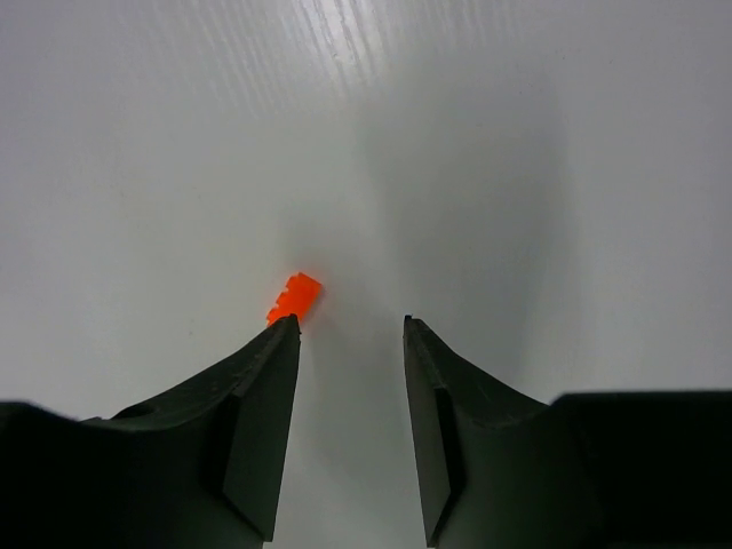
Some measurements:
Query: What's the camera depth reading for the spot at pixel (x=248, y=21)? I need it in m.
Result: The spot at pixel (x=248, y=21) sits about 0.137 m away.
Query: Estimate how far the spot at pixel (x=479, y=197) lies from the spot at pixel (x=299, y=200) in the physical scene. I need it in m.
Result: 0.062 m
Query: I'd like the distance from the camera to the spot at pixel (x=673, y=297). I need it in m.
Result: Somewhere near 0.161 m.
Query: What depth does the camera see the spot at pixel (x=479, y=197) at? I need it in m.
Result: It's roughly 0.153 m from the lens.
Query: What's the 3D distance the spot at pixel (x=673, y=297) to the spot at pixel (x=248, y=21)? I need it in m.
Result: About 0.173 m apart.
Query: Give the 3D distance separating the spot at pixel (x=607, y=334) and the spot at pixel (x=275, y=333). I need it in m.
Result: approx 0.124 m
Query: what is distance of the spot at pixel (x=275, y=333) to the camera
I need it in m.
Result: I'd estimate 0.130 m.
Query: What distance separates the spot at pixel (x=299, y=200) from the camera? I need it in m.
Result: About 0.157 m from the camera.
